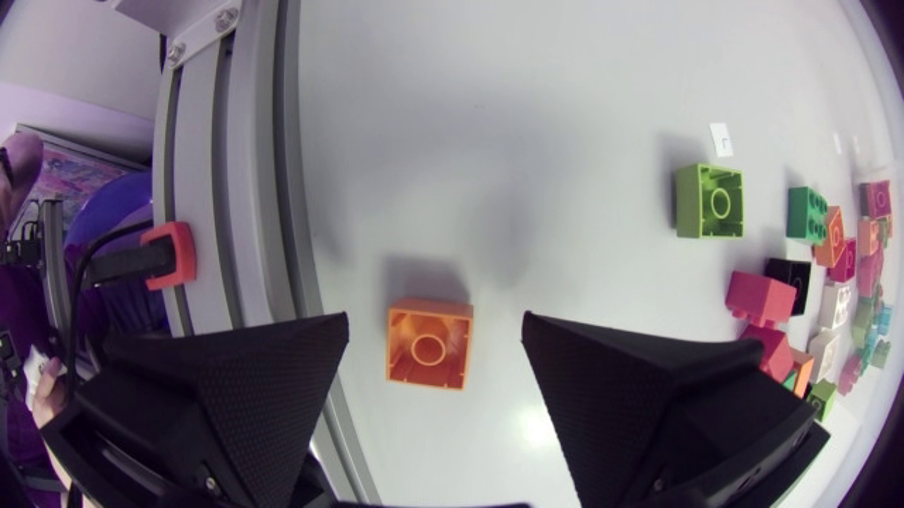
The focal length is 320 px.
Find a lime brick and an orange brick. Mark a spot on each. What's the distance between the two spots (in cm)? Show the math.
Lime brick: at (706, 201), depth ≈ 10.2 cm
Orange brick: at (428, 346), depth ≈ 12.2 cm
Gap in the image plane ≈ 13.3 cm
Depth gap = 12.2 - 10.2 = 2.0 cm
Straight-line distance = √(gap in the image plane² + depth gap²) = √(13.3² + 2.0²) = 13.4 cm
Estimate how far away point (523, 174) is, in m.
0.131
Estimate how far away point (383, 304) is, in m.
0.140
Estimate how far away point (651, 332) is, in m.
0.125
